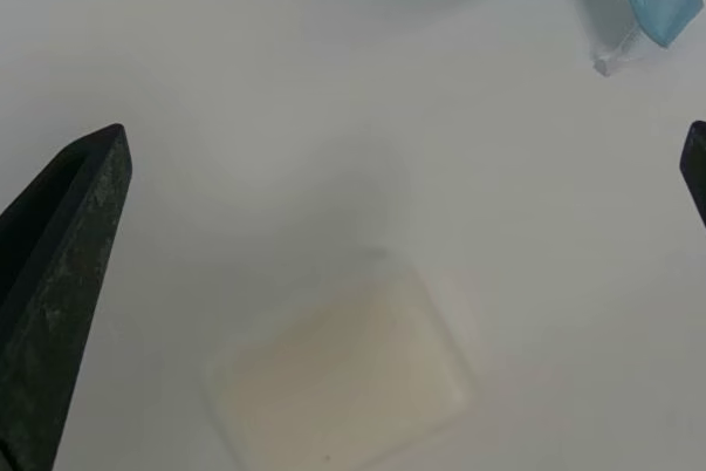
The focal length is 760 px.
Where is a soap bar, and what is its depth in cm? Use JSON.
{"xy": [335, 390], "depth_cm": 25.7}
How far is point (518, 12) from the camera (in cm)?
28.0
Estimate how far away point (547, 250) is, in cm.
27.0
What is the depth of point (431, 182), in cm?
28.3
